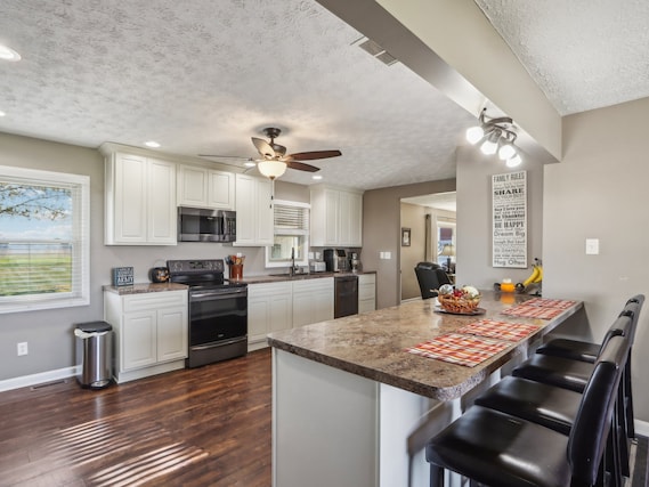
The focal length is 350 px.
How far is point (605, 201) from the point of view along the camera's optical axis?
261 centimetres

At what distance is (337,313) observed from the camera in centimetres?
532

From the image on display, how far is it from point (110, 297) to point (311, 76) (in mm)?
2937

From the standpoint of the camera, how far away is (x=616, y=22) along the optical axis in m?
1.61

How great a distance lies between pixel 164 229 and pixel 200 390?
5.81 feet

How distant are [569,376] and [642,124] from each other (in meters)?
1.89

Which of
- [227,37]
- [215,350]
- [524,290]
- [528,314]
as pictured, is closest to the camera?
[227,37]

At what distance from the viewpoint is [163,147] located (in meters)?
3.55

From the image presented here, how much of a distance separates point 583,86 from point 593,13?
880 millimetres

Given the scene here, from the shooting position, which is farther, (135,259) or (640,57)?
(135,259)

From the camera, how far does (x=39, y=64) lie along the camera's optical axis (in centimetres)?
193

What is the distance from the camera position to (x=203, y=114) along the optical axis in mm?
2693

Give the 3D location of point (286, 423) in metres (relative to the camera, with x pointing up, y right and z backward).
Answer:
(-0.80, -0.17, -1.53)

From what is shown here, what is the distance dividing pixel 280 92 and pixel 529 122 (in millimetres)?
1585

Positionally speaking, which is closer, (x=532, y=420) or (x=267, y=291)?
(x=532, y=420)

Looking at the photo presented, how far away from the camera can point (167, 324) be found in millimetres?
3476

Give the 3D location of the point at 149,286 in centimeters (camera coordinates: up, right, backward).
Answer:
(-45, -183, -354)

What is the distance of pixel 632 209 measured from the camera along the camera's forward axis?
2.50m

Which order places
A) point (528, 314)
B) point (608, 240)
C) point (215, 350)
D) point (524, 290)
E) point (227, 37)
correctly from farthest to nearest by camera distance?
point (215, 350) > point (524, 290) > point (608, 240) > point (528, 314) > point (227, 37)

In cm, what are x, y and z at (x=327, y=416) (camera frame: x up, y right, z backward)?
(-69, 1, -137)

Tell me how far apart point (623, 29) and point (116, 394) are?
4216mm

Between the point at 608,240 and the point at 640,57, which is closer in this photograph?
the point at 640,57

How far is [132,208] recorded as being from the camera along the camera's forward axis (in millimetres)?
3531
